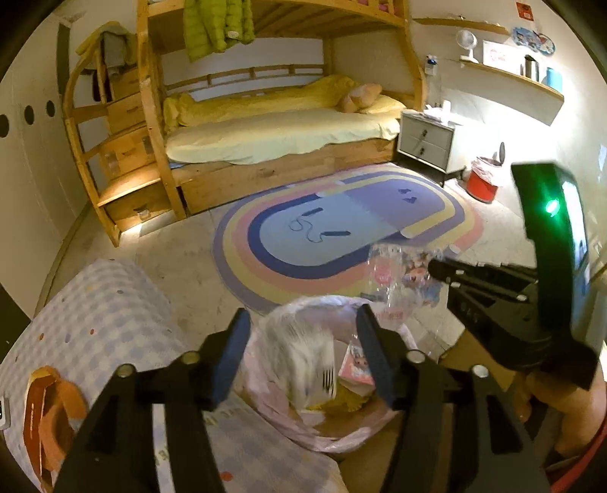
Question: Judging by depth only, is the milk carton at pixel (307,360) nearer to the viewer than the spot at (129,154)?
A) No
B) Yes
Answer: B

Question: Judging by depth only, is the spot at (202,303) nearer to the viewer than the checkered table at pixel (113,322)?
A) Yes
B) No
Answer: B

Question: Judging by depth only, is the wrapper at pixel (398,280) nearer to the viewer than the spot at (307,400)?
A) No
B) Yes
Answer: B

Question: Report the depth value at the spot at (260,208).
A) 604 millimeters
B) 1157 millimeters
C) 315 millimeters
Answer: B

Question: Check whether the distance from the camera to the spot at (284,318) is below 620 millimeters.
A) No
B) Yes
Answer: B

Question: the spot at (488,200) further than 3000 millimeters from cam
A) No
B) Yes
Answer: A

